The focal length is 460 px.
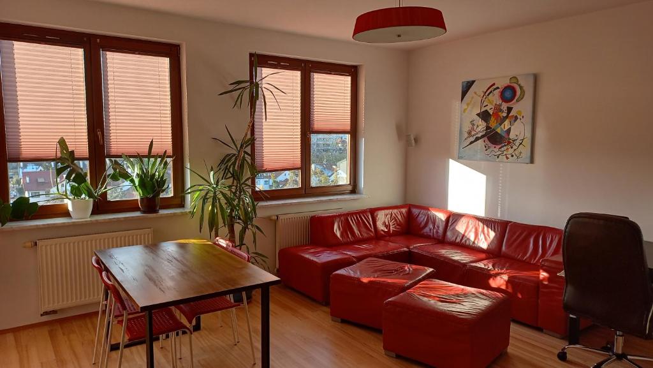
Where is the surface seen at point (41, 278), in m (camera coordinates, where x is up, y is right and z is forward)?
(-0.82, -2.49, 4.06)

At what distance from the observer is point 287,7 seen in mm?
4266

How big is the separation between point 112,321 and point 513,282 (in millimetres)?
3321

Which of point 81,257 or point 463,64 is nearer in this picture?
point 81,257

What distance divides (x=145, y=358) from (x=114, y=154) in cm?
201

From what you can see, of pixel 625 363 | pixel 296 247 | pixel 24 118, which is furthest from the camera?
pixel 296 247

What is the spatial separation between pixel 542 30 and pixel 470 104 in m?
1.11

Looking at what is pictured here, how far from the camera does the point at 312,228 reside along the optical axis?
5.47 metres

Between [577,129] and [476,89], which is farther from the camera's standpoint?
[476,89]

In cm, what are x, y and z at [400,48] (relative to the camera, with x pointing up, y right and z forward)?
(182, 99, 622)

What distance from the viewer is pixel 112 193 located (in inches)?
179

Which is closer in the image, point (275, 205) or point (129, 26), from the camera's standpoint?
point (129, 26)

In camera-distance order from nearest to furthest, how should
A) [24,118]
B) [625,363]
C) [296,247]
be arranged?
[625,363], [24,118], [296,247]

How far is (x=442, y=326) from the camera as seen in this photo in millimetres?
3299

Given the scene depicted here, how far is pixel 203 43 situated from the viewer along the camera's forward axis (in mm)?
4766

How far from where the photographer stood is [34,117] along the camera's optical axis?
4.14m

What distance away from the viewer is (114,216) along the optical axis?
439 cm

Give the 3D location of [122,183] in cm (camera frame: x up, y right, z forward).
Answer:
(1, -201, 458)

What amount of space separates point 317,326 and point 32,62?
3434 millimetres

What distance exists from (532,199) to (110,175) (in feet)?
14.2

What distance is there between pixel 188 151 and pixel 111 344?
1.95 meters

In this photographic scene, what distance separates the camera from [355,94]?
6168 mm

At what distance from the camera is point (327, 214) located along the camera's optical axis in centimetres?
550
